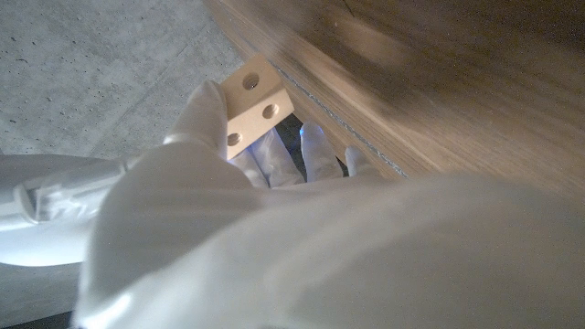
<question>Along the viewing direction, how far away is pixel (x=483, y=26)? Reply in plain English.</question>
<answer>In camera coordinates, pixel (x=483, y=26) has a depth of 8.6 centimeters.</answer>
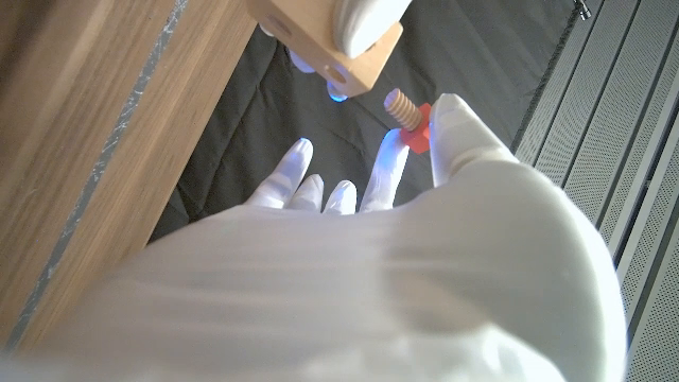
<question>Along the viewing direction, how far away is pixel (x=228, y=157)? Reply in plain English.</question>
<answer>In camera coordinates, pixel (x=228, y=157) has a depth of 50.7 centimeters.</answer>
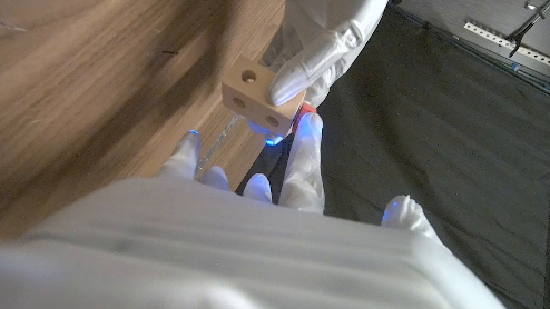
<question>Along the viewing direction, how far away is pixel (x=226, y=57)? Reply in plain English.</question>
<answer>In camera coordinates, pixel (x=226, y=57) has a depth of 31.4 centimeters.</answer>
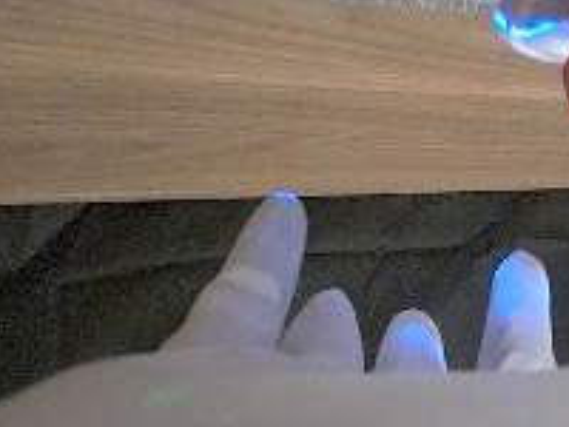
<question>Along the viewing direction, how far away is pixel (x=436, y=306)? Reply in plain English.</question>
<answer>In camera coordinates, pixel (x=436, y=306) has a depth of 61.0 centimeters.</answer>
